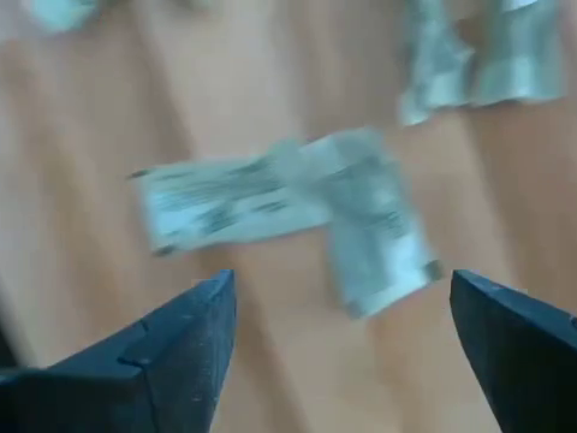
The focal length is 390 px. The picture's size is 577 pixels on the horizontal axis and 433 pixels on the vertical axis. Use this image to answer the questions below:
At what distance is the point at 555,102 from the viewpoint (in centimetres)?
11.9

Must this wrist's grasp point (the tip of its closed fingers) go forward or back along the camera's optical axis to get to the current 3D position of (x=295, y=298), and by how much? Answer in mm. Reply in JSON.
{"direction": "forward", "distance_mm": 33}

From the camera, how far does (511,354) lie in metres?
0.077

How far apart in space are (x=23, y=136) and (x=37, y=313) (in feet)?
0.221

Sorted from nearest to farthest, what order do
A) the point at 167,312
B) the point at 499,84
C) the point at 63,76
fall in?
the point at 167,312
the point at 499,84
the point at 63,76

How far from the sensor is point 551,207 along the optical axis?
12.4 centimetres

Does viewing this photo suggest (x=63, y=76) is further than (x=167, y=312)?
Yes

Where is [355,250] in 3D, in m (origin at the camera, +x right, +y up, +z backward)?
(0.024, -0.012, -0.135)

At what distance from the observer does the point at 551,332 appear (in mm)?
66

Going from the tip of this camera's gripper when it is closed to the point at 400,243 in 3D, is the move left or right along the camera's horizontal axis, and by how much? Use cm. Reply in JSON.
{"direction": "right", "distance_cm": 2.1}

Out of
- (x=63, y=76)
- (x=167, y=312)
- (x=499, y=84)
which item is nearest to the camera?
(x=167, y=312)

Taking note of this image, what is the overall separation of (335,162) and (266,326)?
0.065 metres

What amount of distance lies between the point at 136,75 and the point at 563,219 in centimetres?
15.3

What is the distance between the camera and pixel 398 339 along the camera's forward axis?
0.138m

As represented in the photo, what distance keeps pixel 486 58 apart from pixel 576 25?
0.094ft

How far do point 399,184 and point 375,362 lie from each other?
6.5cm

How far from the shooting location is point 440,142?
126 mm

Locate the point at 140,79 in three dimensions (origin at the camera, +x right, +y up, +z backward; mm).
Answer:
(-51, 47, -138)

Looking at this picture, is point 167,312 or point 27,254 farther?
point 27,254

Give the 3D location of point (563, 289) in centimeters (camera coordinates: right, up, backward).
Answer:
(9.4, -2.5, -12.7)

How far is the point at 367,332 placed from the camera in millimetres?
139

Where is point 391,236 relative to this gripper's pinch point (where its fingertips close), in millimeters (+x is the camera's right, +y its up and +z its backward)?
(18, 12, -24)

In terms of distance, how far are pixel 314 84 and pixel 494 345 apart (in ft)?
0.307

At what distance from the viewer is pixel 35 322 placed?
157 mm

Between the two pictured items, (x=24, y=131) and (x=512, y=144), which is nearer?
(x=512, y=144)

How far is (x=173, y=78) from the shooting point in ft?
0.446

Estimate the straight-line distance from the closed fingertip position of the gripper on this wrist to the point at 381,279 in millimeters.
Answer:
29
